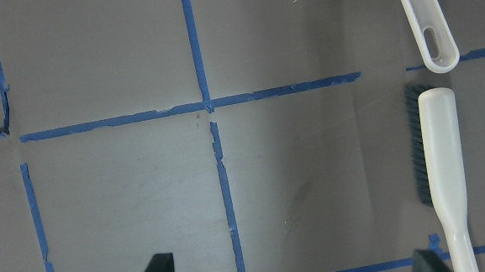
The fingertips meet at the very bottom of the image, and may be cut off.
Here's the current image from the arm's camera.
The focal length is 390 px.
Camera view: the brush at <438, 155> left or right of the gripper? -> right
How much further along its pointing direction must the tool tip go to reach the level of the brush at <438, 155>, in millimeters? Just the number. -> 252
